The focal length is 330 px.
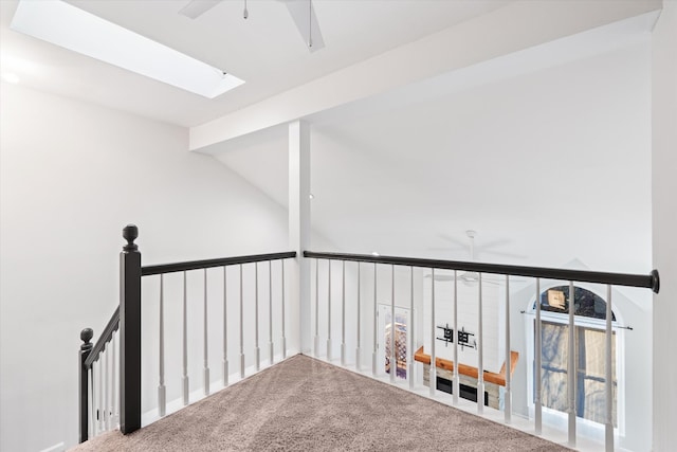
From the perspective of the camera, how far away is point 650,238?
3223mm

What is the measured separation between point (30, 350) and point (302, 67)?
3.47 meters

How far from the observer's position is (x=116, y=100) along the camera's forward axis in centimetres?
320

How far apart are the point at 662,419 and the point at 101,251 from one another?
14.4 feet

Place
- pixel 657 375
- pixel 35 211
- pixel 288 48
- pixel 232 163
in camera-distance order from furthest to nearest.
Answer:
1. pixel 232 163
2. pixel 35 211
3. pixel 288 48
4. pixel 657 375

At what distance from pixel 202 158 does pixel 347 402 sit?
11.7 ft

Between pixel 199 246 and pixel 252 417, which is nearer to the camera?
pixel 252 417

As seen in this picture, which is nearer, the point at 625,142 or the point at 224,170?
the point at 625,142

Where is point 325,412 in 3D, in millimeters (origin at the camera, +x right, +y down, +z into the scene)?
(-77, 1085, 1915)

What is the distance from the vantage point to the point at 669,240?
128 centimetres

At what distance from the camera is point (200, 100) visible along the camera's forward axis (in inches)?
127

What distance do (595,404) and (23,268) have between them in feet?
23.4

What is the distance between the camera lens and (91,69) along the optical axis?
8.48ft

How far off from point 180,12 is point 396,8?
120 centimetres

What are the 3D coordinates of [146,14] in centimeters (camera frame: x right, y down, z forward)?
(-115, -127, 197)

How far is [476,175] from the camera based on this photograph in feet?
10.5

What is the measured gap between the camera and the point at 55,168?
3098 millimetres

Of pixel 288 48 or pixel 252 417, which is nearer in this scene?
pixel 252 417

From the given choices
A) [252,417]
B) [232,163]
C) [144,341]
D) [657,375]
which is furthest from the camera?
[232,163]

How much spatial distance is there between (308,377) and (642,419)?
4.99m

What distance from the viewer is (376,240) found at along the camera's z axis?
17.5 feet

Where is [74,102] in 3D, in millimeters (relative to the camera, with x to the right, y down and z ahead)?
(-2571, -1206, 3201)

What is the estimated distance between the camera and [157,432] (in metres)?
1.72
